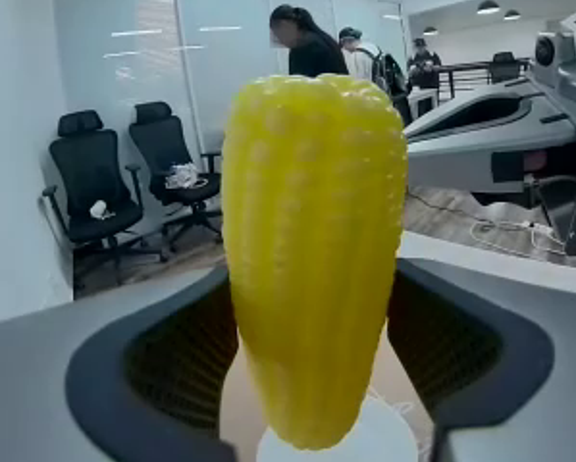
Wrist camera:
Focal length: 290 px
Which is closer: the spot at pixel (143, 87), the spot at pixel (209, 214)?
spot at pixel (143, 87)

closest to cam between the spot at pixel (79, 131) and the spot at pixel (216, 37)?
spot at pixel (79, 131)

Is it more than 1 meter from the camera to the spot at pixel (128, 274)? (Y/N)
Y

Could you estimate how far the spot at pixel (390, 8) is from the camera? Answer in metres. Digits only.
3.7

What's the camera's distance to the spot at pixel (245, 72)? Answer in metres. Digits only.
2.6

